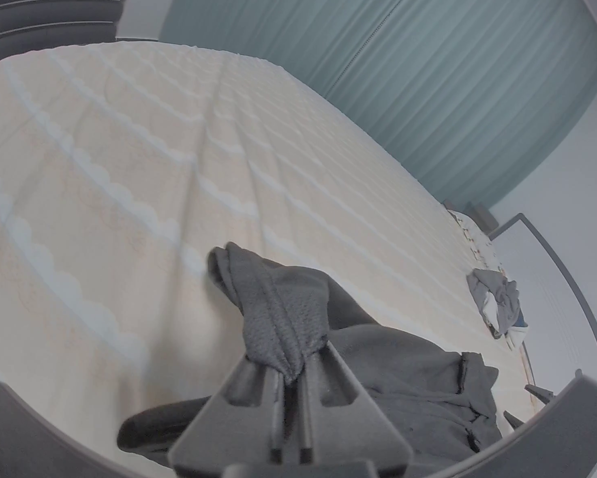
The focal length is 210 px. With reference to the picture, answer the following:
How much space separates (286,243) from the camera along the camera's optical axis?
21.7 cm

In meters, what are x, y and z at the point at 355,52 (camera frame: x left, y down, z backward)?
(-0.407, -1.244, -1.081)

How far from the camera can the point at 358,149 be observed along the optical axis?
68.4 cm

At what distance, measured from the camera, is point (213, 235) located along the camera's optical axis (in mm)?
170

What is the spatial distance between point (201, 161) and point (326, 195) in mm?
194

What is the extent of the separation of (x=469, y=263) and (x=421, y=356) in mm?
864

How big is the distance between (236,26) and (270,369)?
1956 mm

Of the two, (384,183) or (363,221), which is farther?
(384,183)

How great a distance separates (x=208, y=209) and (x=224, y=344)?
0.114m

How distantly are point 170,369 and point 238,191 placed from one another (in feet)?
0.552

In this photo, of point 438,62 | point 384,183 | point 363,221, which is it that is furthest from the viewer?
point 438,62

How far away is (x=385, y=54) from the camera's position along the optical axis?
3.412 ft

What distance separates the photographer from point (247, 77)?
497 mm

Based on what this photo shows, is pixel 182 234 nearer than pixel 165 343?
No

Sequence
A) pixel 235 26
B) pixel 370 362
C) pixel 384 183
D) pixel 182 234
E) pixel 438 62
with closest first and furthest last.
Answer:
1. pixel 182 234
2. pixel 370 362
3. pixel 384 183
4. pixel 438 62
5. pixel 235 26

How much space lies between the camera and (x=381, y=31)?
0.943 m

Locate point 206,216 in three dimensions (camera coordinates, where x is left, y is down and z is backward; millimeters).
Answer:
(81, -19, -174)

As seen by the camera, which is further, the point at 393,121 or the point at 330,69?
the point at 393,121

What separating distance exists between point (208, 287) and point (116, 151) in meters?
0.150

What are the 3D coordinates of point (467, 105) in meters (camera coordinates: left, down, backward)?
(-1.235, -0.917, -1.089)

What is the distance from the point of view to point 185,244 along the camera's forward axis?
0.486 ft

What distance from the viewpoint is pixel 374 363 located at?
174 millimetres

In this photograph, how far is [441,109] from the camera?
1.170 metres
